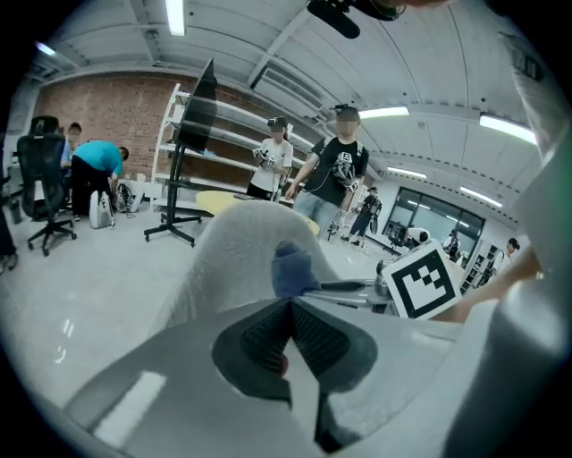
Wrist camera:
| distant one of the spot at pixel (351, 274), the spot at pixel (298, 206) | The spot at pixel (351, 274). |
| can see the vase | False. |
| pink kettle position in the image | No pink kettle in view. |
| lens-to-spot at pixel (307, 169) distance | 111.8cm. |
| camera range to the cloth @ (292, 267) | 19.2cm. |
